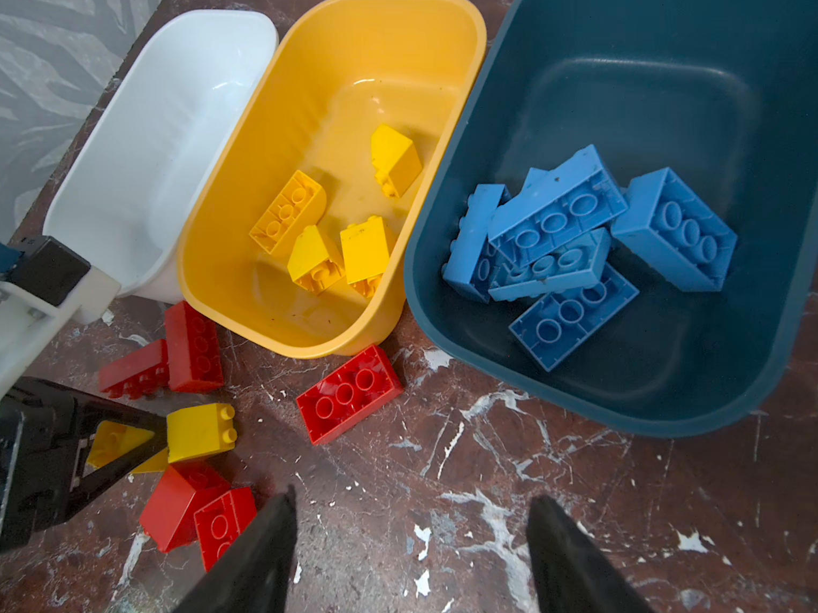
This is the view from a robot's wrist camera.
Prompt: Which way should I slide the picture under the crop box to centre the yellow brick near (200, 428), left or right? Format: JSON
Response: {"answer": "right"}

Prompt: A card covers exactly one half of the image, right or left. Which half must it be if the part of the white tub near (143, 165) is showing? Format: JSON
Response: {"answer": "right"}

